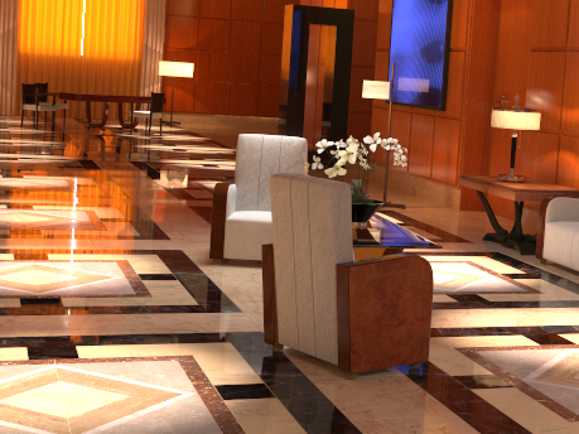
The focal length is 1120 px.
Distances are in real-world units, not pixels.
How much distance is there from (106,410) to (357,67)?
14971 mm

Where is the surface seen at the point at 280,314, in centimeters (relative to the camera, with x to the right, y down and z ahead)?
(-4, 51, 591)

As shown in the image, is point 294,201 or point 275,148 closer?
point 294,201

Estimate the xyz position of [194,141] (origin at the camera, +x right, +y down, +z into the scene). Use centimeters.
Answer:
(-180, -145, 2182)

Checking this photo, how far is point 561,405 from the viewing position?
5.21 metres

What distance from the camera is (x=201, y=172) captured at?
621 inches

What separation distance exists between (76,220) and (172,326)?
4.23 metres

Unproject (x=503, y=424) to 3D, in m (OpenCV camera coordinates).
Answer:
(0.94, 0.91, 4.90)

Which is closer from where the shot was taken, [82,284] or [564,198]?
[82,284]

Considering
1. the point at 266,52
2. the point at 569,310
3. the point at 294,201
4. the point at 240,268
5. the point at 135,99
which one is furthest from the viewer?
the point at 266,52

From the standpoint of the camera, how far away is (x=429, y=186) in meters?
13.8

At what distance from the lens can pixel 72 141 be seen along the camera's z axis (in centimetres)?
1997

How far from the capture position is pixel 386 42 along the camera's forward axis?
50.1 feet

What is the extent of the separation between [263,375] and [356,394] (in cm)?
52

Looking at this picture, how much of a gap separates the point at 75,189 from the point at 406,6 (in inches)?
190

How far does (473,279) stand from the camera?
27.7 feet

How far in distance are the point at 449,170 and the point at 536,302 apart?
5.50 meters

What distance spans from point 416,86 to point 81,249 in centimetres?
624

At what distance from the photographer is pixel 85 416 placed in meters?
4.83

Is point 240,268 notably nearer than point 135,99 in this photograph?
Yes

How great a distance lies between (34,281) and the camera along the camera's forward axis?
759 cm

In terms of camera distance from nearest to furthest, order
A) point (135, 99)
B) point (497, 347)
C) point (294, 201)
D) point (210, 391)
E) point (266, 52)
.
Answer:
point (210, 391), point (294, 201), point (497, 347), point (135, 99), point (266, 52)

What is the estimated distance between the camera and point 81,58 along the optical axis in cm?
2767
